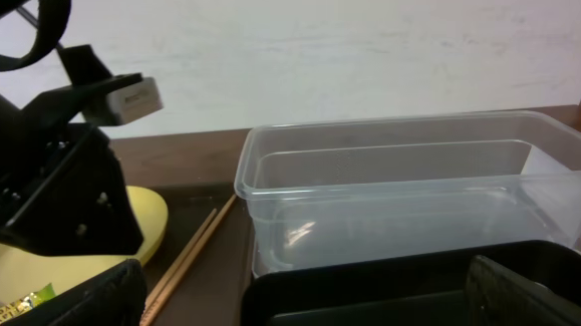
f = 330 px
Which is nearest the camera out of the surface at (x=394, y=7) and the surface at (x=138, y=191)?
the surface at (x=138, y=191)
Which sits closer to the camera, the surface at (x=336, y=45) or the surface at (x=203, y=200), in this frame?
the surface at (x=203, y=200)
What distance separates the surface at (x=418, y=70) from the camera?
about 557 mm
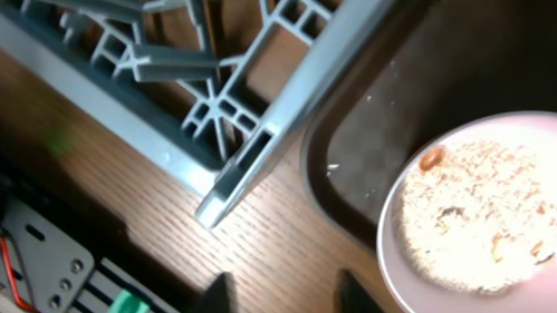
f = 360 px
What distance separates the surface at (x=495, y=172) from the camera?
about 194 mm
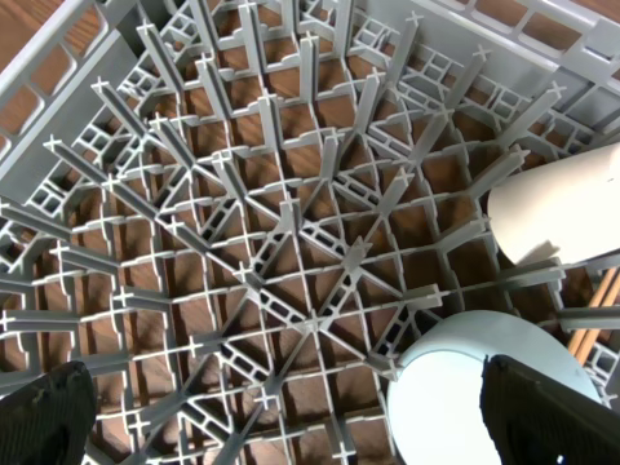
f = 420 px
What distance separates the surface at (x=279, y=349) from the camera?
about 327 mm
